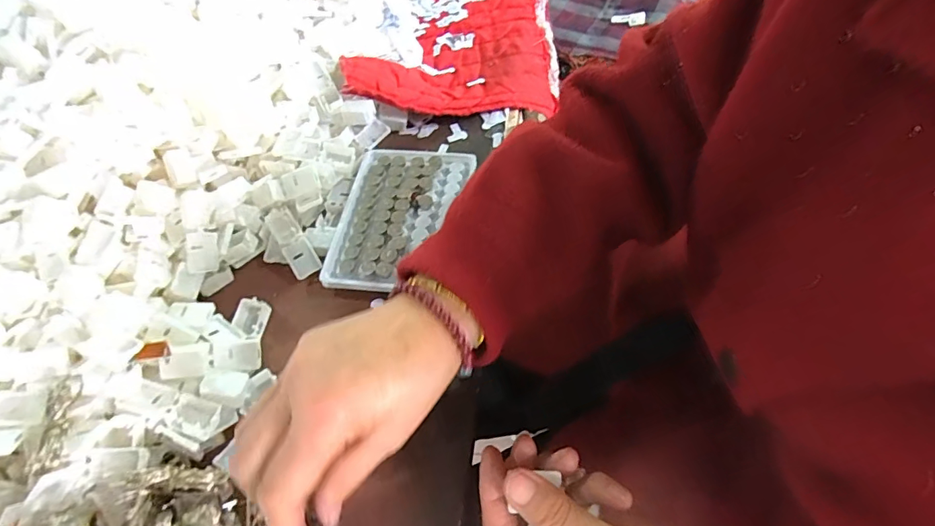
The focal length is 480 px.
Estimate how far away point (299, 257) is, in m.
0.351
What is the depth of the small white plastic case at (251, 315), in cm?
33.1
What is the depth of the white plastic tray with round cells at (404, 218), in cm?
36.5
